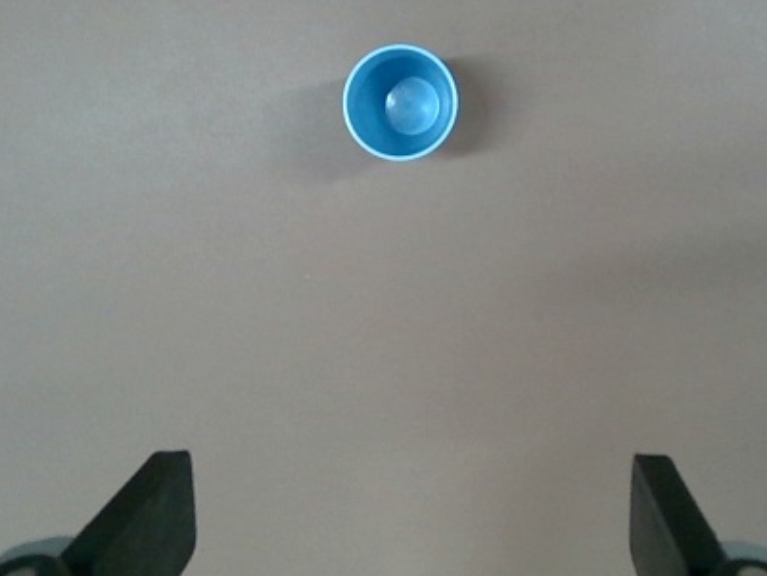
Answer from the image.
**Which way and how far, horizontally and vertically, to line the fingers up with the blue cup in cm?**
left 3.6 cm, up 11.8 cm

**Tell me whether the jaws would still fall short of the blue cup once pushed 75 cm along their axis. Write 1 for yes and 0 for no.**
0

